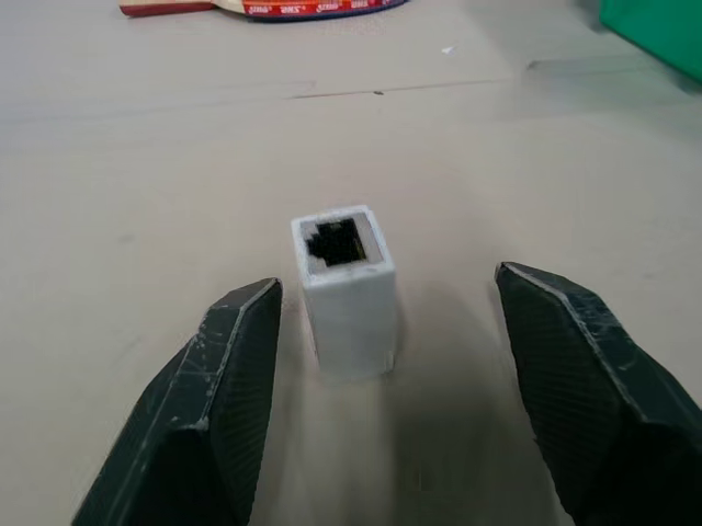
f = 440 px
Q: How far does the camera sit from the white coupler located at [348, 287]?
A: Around 8.4 centimetres.
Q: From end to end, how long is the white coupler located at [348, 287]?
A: I'd put the white coupler located at [348, 287] at 3.9 centimetres.
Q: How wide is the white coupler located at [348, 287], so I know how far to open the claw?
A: Something like 1.8 centimetres.
